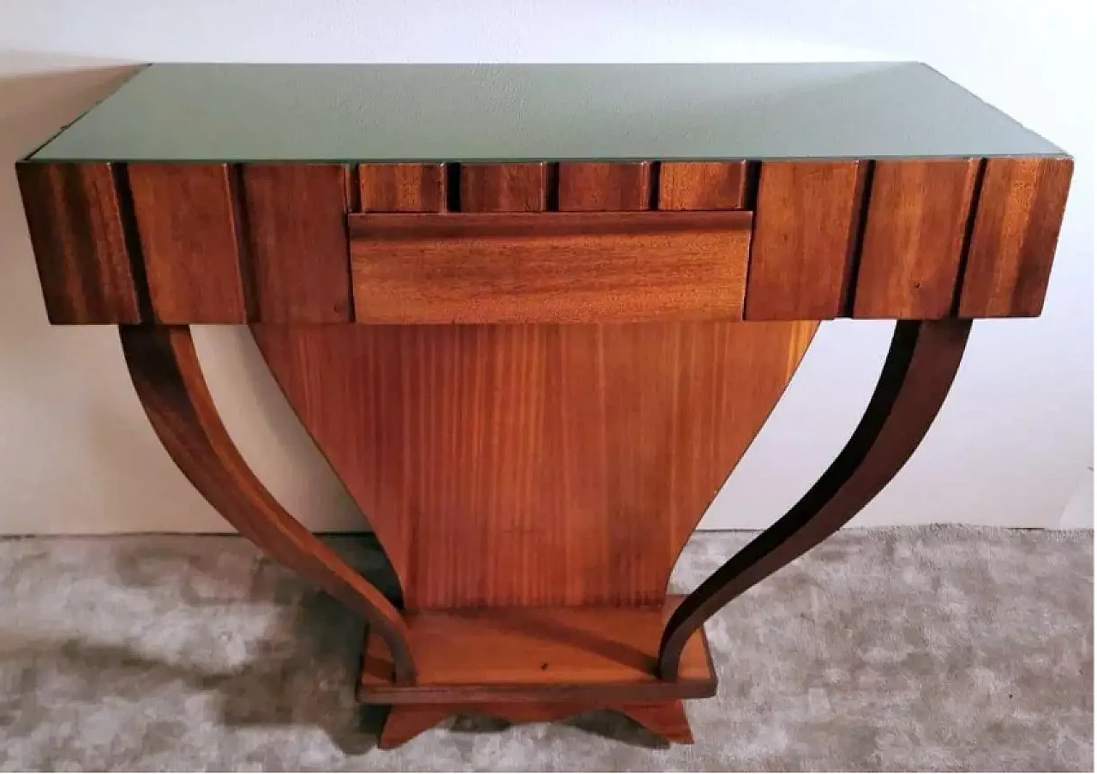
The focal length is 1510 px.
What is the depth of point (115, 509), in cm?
218.5
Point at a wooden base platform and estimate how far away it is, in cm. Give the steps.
Position in the image: (536, 657)
Edges: (364, 660), (710, 657)
Apparent size = √((710 - 364)² + (660 - 657)²) = 346 px
Actual size ≈ 43.8 cm
Distance = focal length × actual size / apparent size = 1510 × 43.8 / 346 = 191.2 cm
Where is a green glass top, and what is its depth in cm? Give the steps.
Position in the image: (547, 117)
Edges: (39, 155), (1053, 147)
Apparent size = √((1053 - 39)² + (155 - 147)²) = 1014 px
Actual size ≈ 103.2 cm
Distance = focal length × actual size / apparent size = 1510 × 103.2 / 1014 = 153.7 cm
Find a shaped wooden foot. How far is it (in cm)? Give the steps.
Position in the image: (531, 712)
Edges: (386, 719), (685, 715)
Apparent size = √((685 - 386)² + (719 - 715)²) = 299 px
Actual size ≈ 37.6 cm
Distance = focal length × actual size / apparent size = 1510 × 37.6 / 299 = 189.9 cm
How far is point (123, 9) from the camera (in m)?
1.743
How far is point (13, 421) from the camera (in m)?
2.083
